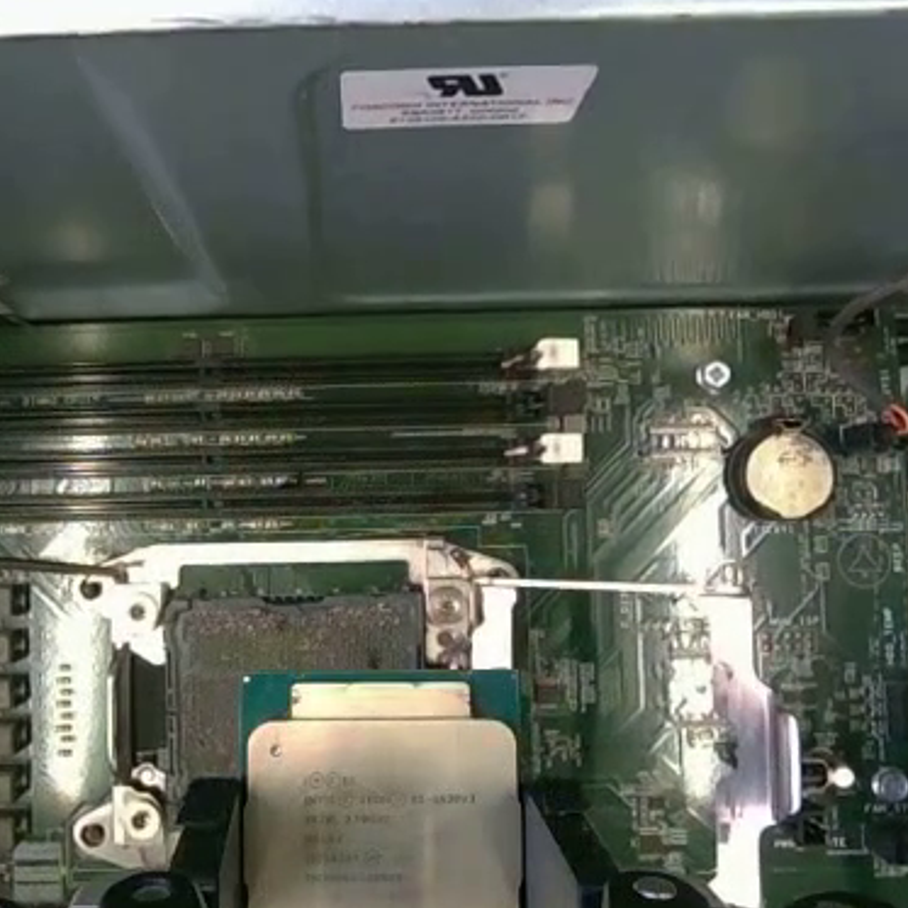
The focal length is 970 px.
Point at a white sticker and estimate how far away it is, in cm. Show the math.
Position in the image: (454, 96)
Edges: (341, 100), (584, 92)
Size in pixels = √((584 − 341)² + (100 − 92)²) = 243 px
True size ≈ 3.0 cm
Distance from the camera = focal length × true size ÷ size in pixels = 970 × 3.0 ÷ 243 = 12.0 cm
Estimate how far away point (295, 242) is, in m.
0.176
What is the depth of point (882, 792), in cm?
21.5
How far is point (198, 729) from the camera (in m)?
0.218
